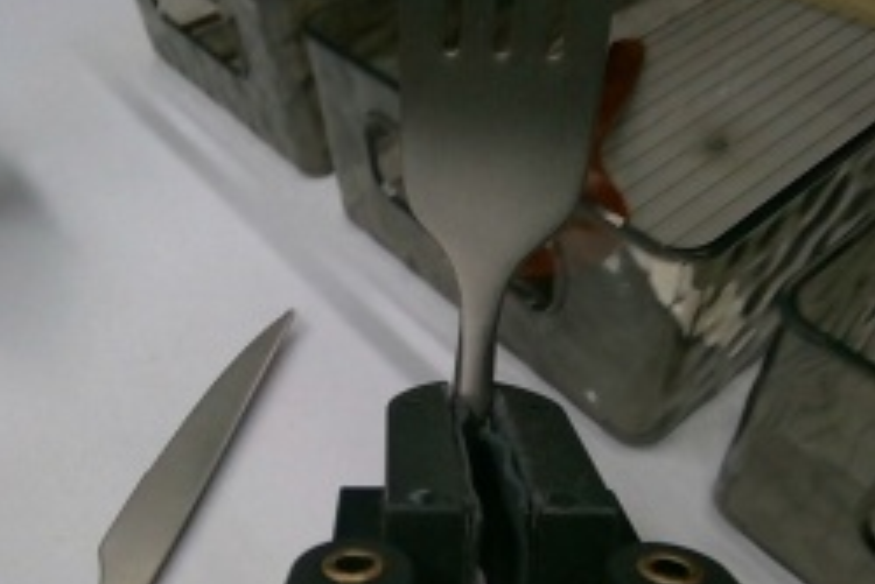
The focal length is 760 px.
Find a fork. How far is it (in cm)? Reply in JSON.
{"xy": [502, 75], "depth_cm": 9.0}
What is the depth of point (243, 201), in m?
0.309
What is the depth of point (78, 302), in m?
0.285
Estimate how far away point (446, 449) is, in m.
0.085
